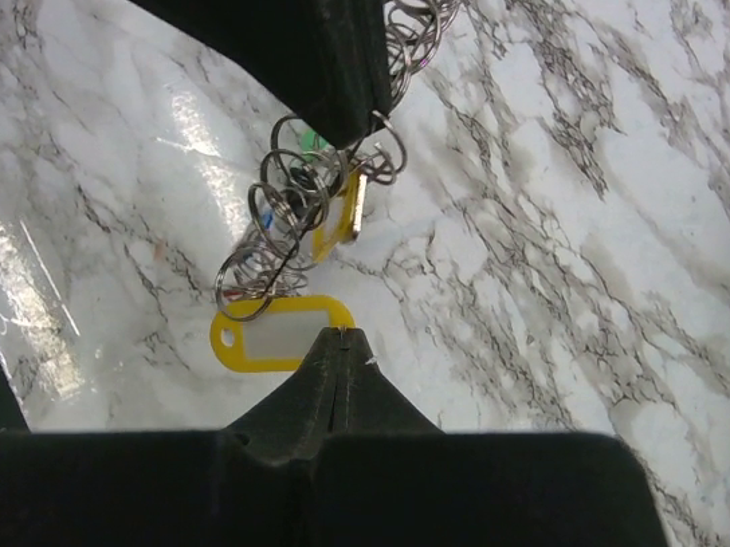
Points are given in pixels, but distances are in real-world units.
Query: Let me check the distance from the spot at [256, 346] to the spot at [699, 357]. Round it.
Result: approximately 34 centimetres
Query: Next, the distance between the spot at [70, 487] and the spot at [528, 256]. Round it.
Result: approximately 34 centimetres
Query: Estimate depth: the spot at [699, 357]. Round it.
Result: approximately 37 centimetres
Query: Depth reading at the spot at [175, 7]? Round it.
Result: approximately 10 centimetres
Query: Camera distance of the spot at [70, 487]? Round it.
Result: approximately 3 centimetres
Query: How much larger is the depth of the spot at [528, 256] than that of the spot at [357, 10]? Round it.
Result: approximately 26 centimetres
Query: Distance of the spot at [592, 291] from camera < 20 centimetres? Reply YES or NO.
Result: NO
